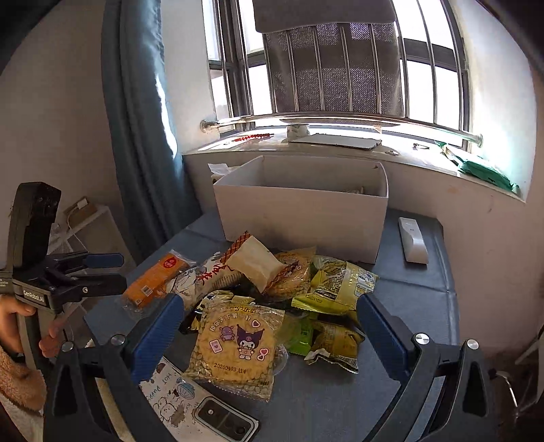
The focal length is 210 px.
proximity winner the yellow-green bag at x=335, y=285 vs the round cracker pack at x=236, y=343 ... the round cracker pack
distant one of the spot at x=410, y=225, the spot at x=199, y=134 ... the spot at x=199, y=134
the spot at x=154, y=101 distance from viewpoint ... 51.5 cm
